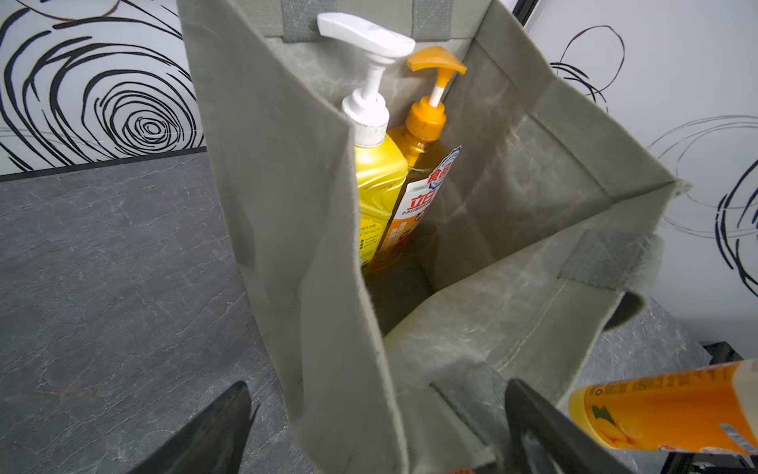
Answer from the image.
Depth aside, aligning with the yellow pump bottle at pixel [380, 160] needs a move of 0.1 in right and 1.9 in up.
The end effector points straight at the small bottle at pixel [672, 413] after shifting 9.7 in right and 5.2 in down.
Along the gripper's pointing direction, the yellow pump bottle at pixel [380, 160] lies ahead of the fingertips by 5.6 in.
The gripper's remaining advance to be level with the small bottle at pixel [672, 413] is 2.8 in.
